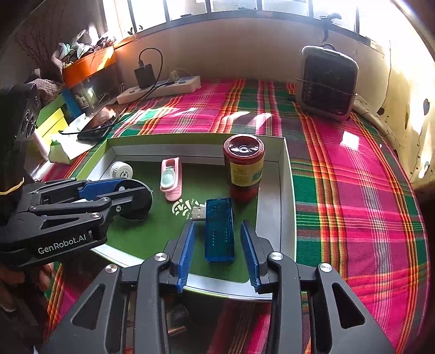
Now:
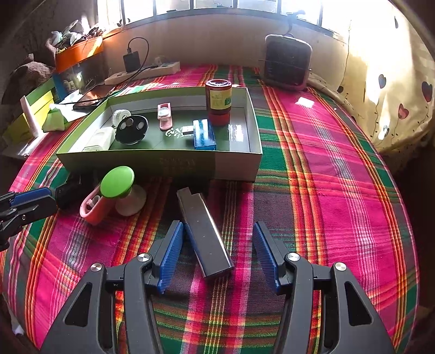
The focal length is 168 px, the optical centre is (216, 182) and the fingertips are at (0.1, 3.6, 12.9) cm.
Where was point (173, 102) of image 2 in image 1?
[185, 151]
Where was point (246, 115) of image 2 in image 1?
[282, 181]
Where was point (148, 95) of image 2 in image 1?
[153, 139]
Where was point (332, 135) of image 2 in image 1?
[380, 199]
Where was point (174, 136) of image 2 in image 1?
[182, 216]
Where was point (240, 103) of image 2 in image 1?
[274, 156]
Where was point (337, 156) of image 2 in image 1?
[382, 238]
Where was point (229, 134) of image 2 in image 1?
[257, 215]
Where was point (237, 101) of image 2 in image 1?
[269, 153]
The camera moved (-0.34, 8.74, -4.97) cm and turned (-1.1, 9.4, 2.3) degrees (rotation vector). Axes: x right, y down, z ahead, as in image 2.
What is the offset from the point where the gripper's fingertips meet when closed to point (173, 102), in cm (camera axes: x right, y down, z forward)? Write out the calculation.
Match in image 1: (185, 151)
Lens distortion: too large to triangulate
Depth by eye ≈ 23.6 cm
Right of the camera ≈ -6.7 cm
Down from the camera ≈ -12.5 cm
From the fingertips = (right, down, depth) − fingertips = (-6.7, -12.5, 23.6) − (0.1, 3.6, 12.9) = (-6.8, -16.1, 10.7) cm
Is that point where the fingertips would close? no
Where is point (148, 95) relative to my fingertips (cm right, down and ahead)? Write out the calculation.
Match in image 1: (153, 139)
Lens distortion: too large to triangulate
Depth by eye ≈ 22.8 cm
Right of the camera ≈ -10.9 cm
Down from the camera ≈ -14.1 cm
From the fingertips = (right, down, depth) − fingertips = (-10.9, -14.1, 22.8) − (0.1, 3.6, 12.9) = (-11.0, -17.7, 9.9) cm
Is that point where the fingertips would close? no
